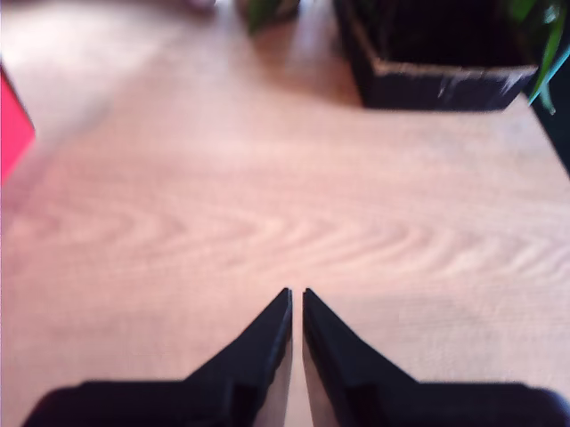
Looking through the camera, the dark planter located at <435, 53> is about 0.338 metres away.
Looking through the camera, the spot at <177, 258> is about 0.220 metres away.
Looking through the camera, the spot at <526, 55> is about 0.288 metres away.
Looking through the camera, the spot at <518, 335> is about 0.217 metres away.
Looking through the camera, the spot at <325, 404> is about 0.090 metres away.
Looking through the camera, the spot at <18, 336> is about 0.189 metres away.
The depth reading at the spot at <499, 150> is 0.294 metres.
